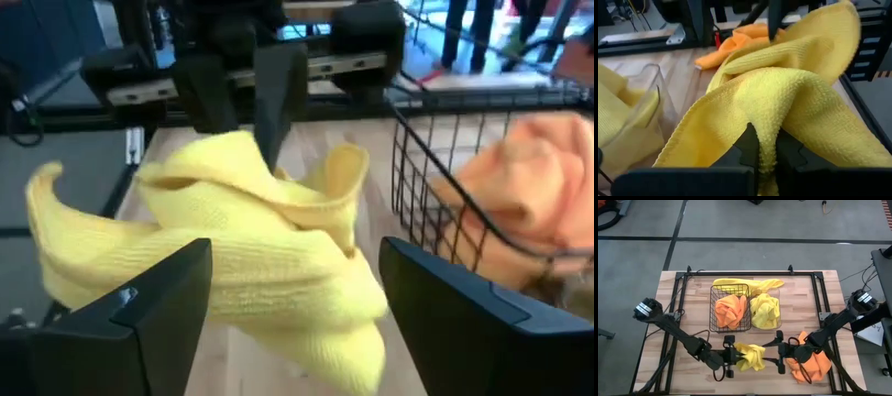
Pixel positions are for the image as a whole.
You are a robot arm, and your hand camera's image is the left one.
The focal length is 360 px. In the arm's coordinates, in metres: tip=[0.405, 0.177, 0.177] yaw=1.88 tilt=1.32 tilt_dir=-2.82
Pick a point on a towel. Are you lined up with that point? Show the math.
Towel: pixel (252, 264)
Where the gripper would land if lowered straight down: (306, 301)
Gap right in the image: about -0.017 m
Gap up in the image: about 0.009 m
Image right, in the arm's axes = (cos(yaw), sin(yaw)) = (cos(1.88), sin(1.88)) = (-0.304, 0.953)
Image up, in the arm's axes = (-sin(yaw), cos(yaw)) = (-0.953, -0.304)
Move = gap right * image right + gap up * image up = -0.017 * (-0.304, 0.953) + 0.009 * (-0.953, -0.304) = (-0.003, -0.019) m
Goal = tip + move = (0.405, 0.177) + (-0.003, -0.019) = (0.402, 0.158) m
Length of the move = sqrt((-0.003)^2 + (-0.019)^2) = 0.019 m
Lined up (within 0.02 m)? 0.019 < 0.02, so yes
